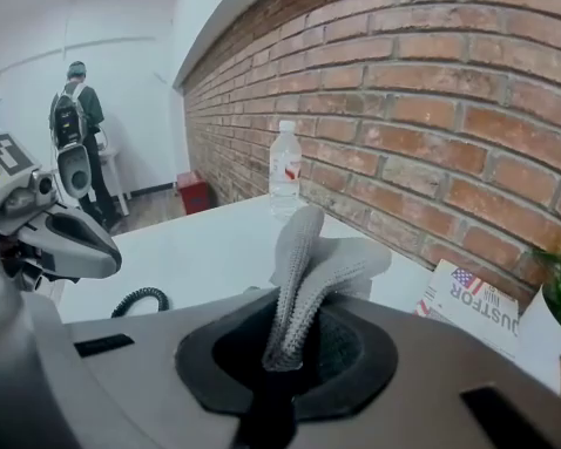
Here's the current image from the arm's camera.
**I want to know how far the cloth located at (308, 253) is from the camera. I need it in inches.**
~4.3 in

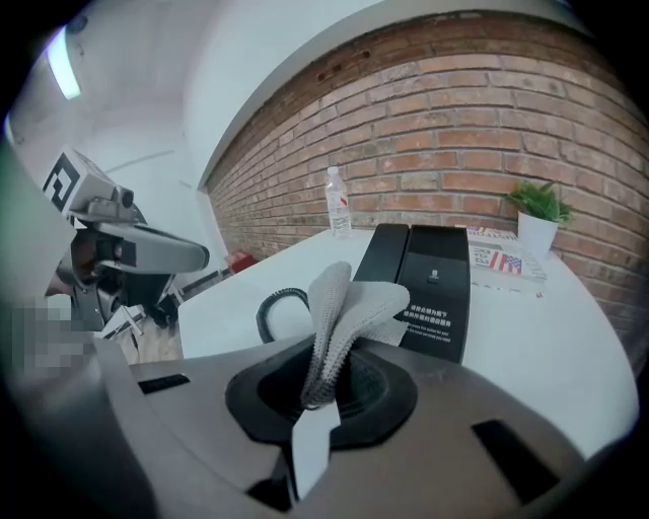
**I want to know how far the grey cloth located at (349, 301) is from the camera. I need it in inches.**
~4.3 in

